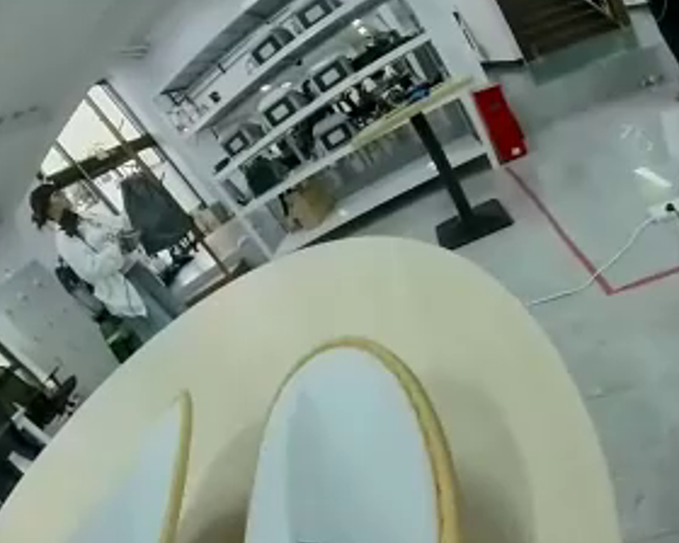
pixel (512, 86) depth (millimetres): 4212
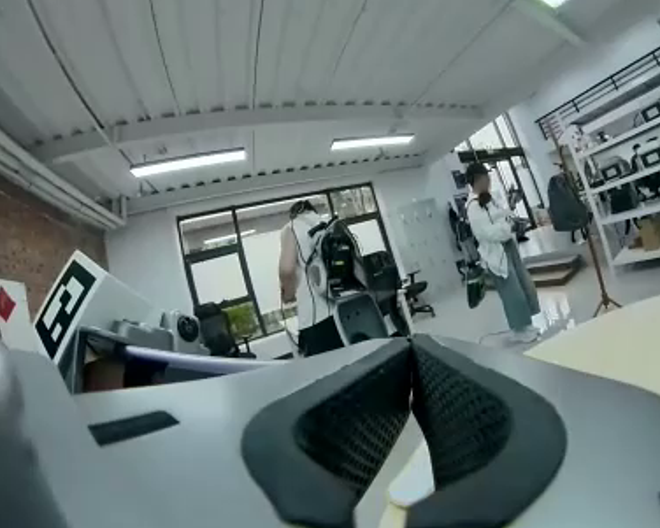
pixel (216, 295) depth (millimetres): 4572
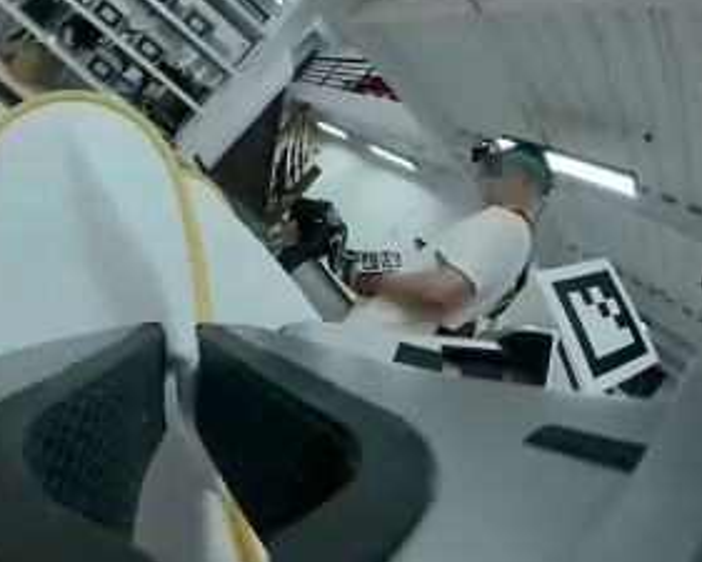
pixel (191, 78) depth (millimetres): 2752
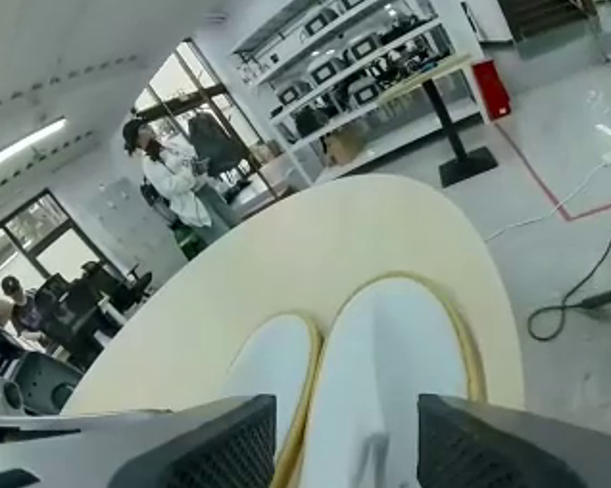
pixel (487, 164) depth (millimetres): 1731
